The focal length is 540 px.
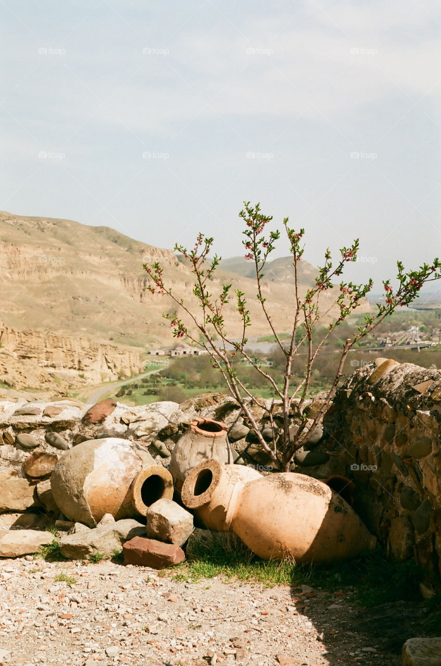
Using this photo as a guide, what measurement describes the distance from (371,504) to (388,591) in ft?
3.39

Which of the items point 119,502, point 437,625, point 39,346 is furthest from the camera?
point 39,346

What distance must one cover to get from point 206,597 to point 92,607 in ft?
2.43

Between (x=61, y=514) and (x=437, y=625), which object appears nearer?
(x=437, y=625)

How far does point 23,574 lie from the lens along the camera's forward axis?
4180 millimetres

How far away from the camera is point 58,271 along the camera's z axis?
22562 millimetres

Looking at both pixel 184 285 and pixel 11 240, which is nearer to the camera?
pixel 184 285

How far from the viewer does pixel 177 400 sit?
682cm

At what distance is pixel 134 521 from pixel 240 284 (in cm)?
1282

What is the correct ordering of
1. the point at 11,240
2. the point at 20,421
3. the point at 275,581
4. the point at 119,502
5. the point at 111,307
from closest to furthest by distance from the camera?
the point at 275,581 → the point at 119,502 → the point at 20,421 → the point at 111,307 → the point at 11,240

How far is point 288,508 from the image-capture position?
3936 mm

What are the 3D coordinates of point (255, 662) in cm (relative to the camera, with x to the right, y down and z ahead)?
(18, 167, 276)

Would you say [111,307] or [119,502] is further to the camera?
[111,307]

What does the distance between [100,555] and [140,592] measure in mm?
732

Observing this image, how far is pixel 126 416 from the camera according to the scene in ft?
19.3

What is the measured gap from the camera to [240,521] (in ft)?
13.4

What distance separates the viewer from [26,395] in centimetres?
774

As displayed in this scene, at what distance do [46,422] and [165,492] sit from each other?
5.81ft

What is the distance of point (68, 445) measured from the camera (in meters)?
5.79

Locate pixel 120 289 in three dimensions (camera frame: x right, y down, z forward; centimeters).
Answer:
(-370, -161, 2020)

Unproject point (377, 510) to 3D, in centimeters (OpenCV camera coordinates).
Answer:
(120, 135, 415)

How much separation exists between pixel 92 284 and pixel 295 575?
705 inches

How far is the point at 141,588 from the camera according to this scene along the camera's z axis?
3.76 meters
